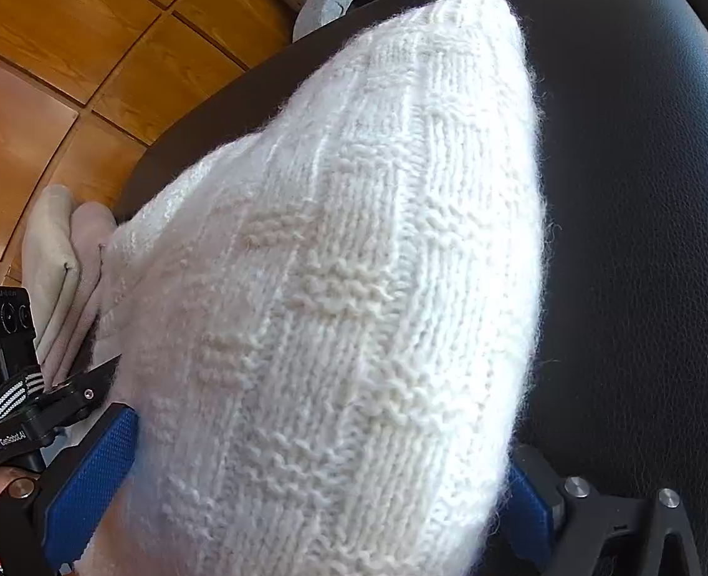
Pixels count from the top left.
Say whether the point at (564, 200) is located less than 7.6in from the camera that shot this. yes
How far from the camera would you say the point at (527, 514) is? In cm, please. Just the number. 6.9
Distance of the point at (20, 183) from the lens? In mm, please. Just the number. 533
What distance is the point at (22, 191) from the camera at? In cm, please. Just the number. 53.8
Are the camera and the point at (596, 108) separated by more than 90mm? yes
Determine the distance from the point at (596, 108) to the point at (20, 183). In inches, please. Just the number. 34.6
